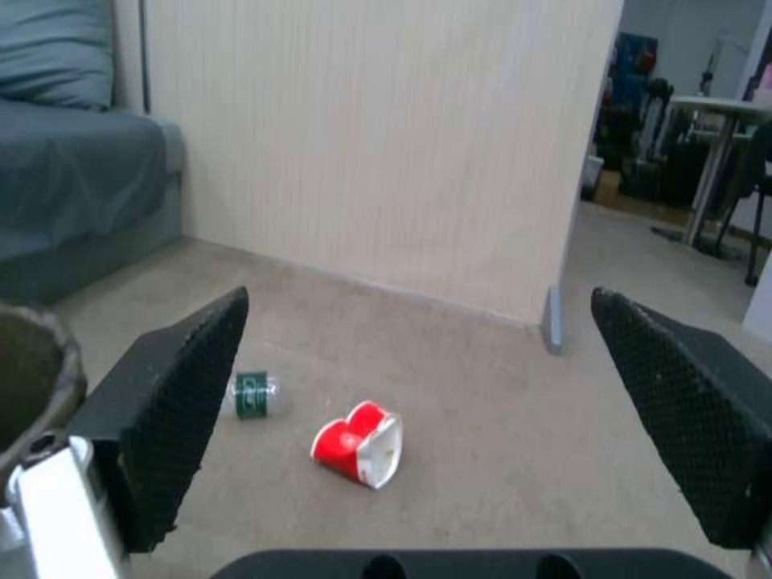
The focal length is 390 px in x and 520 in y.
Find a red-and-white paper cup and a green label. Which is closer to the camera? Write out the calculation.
Red-and-white paper cup: at (360, 447), depth ≈ 62.3 cm
Green label: at (250, 383), depth ≈ 70.8 cm
Depths: 62.3 < 70.8
Answer: red-and-white paper cup
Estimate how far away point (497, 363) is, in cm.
102.4
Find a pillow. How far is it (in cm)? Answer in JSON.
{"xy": [55, 41], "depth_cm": 105.7}
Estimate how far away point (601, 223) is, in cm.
294.3
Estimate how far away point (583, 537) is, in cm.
62.0
